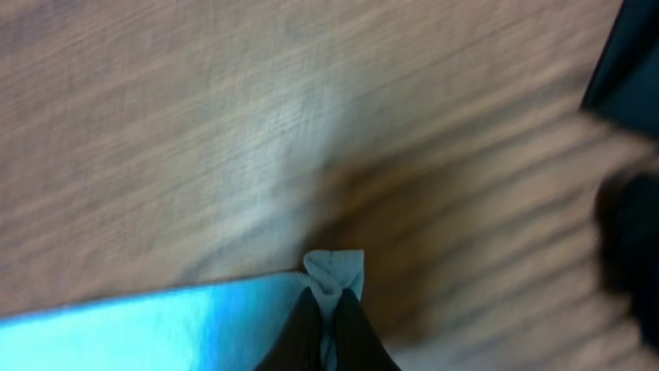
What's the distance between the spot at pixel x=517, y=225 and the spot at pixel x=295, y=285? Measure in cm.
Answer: 6.7 cm
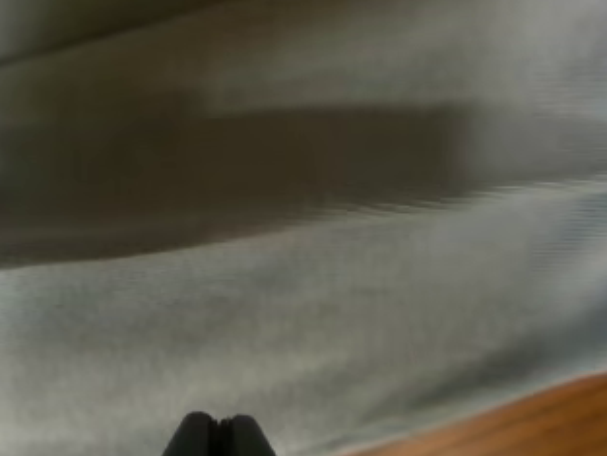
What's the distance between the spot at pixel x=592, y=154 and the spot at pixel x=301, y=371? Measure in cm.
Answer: 7.3 cm
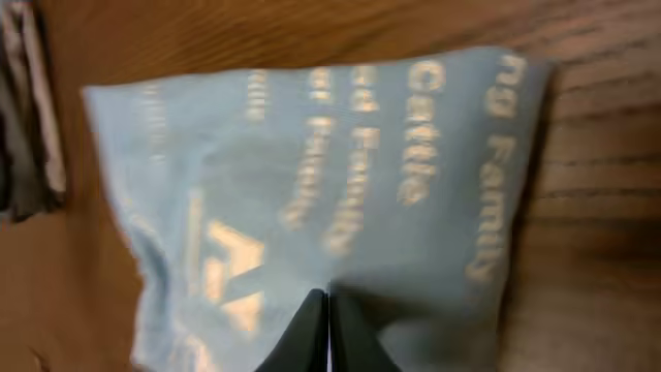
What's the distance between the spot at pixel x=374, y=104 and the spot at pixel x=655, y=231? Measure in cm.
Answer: 8.7 cm
